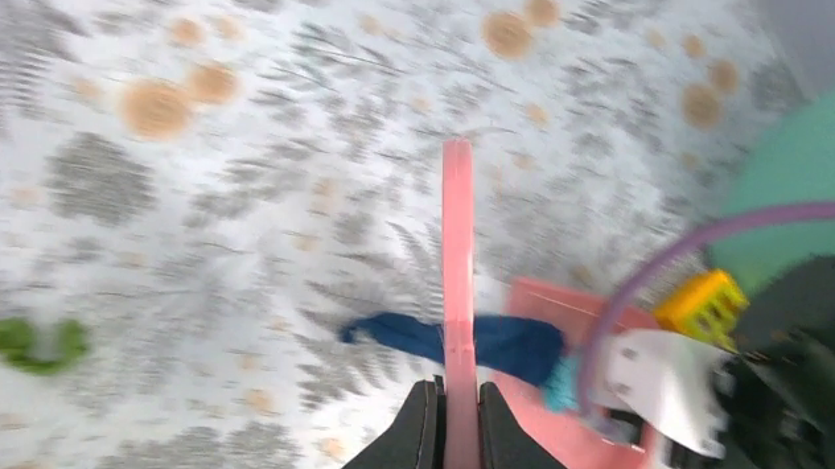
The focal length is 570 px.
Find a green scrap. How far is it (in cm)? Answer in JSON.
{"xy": [7, 336], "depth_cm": 33.9}
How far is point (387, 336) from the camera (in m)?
0.402
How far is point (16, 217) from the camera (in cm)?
34.5
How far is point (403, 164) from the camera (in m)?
0.417
